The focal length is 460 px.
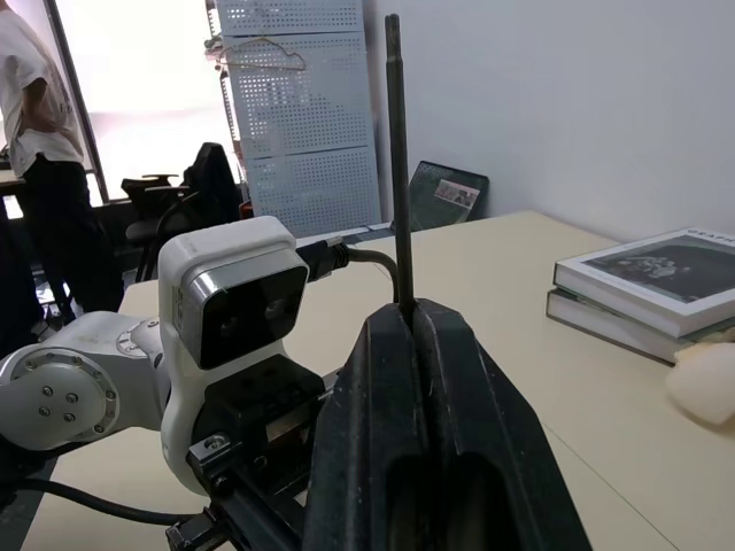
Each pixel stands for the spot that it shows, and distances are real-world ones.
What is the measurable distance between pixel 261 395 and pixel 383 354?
0.110m

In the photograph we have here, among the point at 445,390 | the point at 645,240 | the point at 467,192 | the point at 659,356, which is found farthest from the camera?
the point at 467,192

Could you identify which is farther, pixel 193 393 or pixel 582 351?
pixel 582 351

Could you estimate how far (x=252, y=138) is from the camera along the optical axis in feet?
4.492

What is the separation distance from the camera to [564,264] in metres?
0.504

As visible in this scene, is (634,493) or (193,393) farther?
(634,493)

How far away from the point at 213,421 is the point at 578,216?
0.747 m

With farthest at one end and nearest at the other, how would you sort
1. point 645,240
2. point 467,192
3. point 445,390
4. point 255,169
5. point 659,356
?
point 255,169
point 467,192
point 645,240
point 659,356
point 445,390

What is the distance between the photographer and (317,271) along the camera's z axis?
19.0 centimetres

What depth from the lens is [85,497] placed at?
243 mm

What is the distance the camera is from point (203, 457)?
0.152 m

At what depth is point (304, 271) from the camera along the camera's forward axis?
0.547ft

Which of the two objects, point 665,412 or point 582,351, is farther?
point 582,351

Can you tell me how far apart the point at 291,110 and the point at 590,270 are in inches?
43.17

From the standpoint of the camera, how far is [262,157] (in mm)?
1393

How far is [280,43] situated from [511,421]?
1411 mm

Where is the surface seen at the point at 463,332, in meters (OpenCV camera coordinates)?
(0.017, 0.010, 0.078)

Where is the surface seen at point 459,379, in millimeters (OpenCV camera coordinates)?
(14, 15, 68)

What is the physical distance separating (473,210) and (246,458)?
90.8 centimetres

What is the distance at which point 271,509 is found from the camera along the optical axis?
0.140 m

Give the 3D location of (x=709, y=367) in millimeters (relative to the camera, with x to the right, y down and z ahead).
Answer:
(267, 72, 352)

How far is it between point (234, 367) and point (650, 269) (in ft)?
1.502

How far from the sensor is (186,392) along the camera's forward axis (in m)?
0.174
